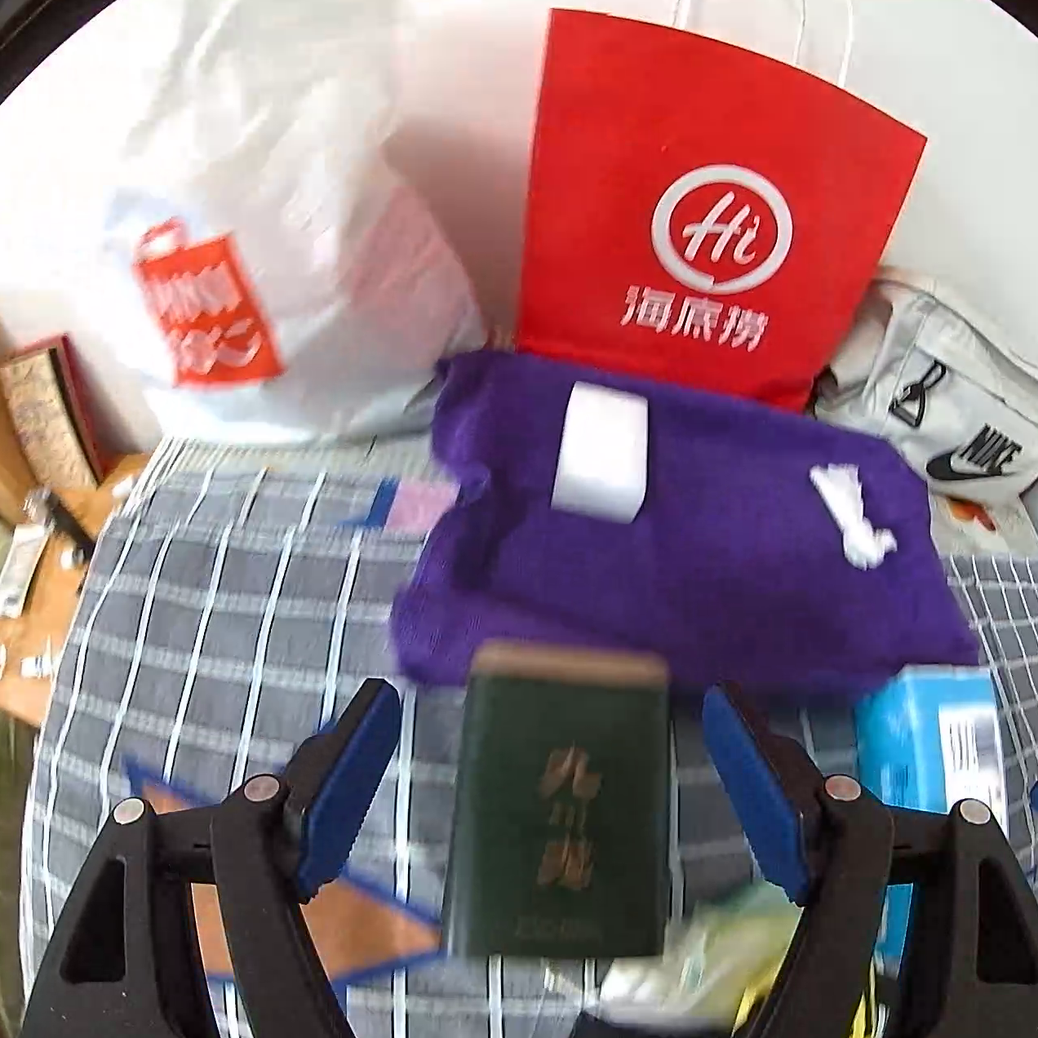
Operator: Seen from the camera, which direction should I sweep my arm to get from the white tissue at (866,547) over to the white sponge block at (602,444): right or left?
Robot: Left
Operator: Interpolating halfway from the white sponge block at (602,444) toward the white tissue, is the new point to the right or left of where you started?
Robot: Right
Operator: If you read the photo like a line of English text, does the white plastic MINISO bag at (299,293) come after or before the middle?
Robot: Before
Operator: Gust hitting the white plastic MINISO bag at (299,293) on its centre-facing side: would it move right or left in the photo?
Robot: Left
